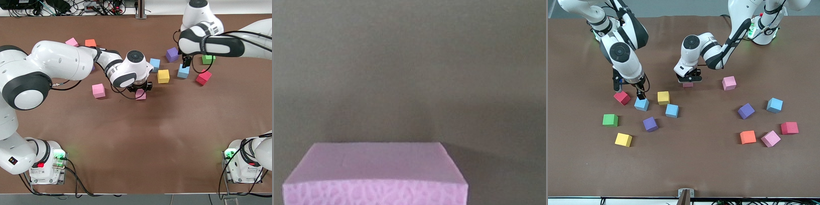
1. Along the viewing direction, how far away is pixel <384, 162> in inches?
5.7
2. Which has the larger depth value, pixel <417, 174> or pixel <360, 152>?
pixel <360, 152>
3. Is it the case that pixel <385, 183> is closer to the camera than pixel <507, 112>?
Yes
